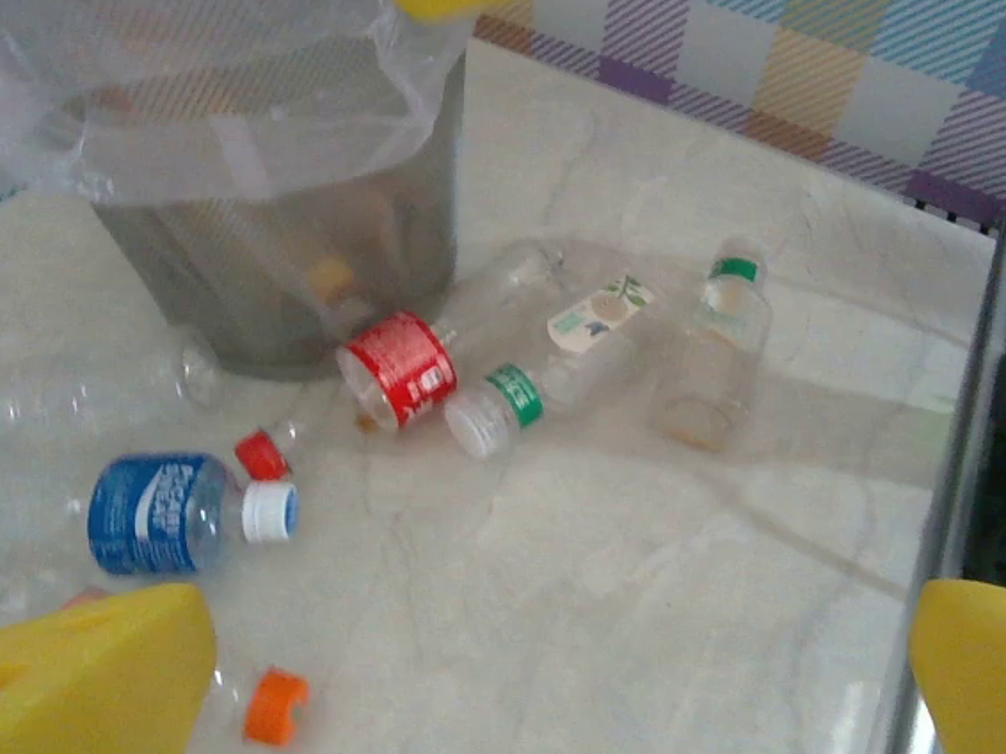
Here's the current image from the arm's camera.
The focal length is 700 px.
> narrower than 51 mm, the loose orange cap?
yes
